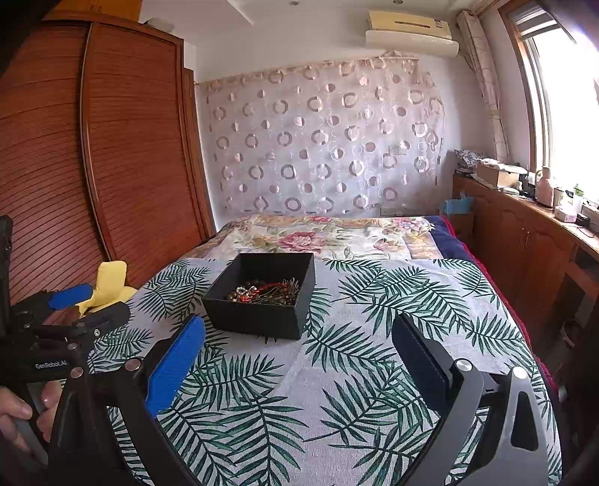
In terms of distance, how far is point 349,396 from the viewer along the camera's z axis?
7.54 inches

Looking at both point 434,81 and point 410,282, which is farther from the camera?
point 434,81

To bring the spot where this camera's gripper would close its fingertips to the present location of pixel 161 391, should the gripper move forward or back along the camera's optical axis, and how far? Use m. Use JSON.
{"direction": "back", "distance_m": 0.071}

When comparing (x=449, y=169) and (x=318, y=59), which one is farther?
(x=449, y=169)

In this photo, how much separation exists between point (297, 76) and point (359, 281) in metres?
2.09

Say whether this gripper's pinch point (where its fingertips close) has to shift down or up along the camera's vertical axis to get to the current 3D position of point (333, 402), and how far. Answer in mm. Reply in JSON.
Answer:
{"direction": "down", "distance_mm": 110}

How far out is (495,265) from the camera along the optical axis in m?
1.16

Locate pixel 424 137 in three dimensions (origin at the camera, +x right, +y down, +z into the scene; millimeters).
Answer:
(1132, -1029, 1657)

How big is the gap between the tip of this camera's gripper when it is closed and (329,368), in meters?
0.14

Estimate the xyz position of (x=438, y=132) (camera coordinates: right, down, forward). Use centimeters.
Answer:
(126.7, -109.1, 159.9)

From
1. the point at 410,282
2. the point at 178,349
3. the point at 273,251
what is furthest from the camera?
the point at 273,251

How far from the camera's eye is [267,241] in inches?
50.23

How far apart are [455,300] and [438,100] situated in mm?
2140

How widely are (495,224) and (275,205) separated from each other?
6.432 ft

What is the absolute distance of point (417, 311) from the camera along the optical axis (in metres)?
0.28

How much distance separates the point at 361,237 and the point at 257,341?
104.6 cm

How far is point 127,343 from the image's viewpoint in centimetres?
26.9

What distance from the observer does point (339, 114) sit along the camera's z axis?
1757mm

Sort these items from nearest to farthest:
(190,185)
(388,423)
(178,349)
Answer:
1. (178,349)
2. (388,423)
3. (190,185)

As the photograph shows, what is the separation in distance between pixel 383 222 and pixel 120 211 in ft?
4.65

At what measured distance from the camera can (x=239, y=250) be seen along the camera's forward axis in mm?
1163

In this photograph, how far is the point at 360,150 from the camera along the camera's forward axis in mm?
1870

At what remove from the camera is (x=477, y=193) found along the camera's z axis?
4.446ft

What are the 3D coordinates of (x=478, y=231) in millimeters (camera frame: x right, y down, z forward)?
(1401, -158, 1387)

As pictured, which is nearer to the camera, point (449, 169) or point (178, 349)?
point (178, 349)

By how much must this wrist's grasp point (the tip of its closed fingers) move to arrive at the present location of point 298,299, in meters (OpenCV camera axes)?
(-0.001, 0.017, 0.130)

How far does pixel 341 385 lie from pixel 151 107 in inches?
54.01
